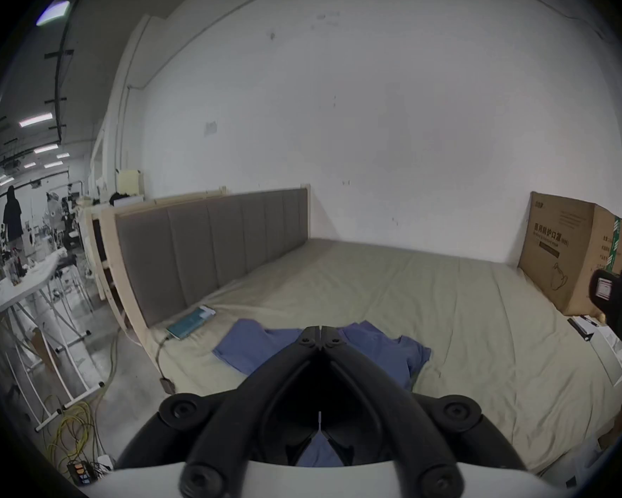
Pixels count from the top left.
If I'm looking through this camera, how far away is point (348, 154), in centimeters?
116.7
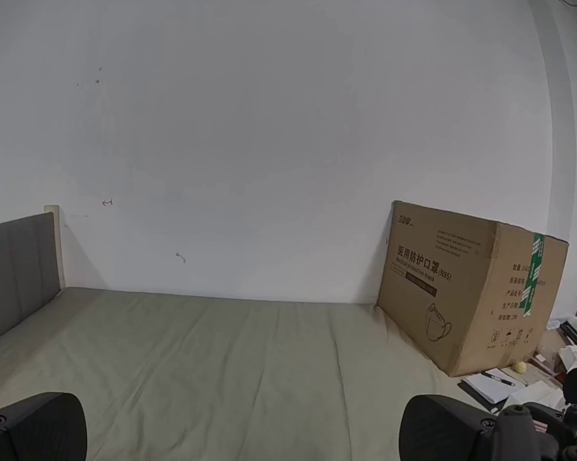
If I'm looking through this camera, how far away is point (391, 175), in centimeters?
123.9
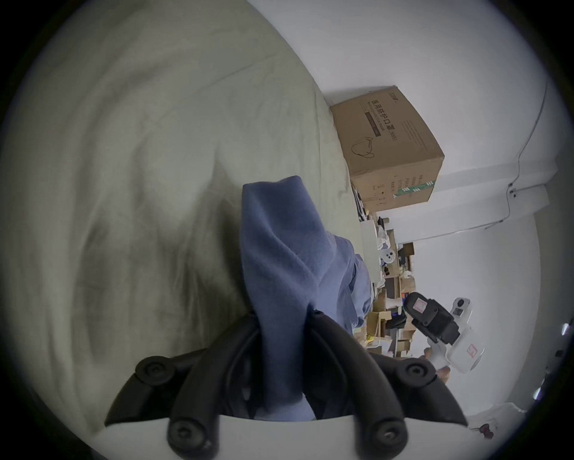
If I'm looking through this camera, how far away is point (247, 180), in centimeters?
13.4
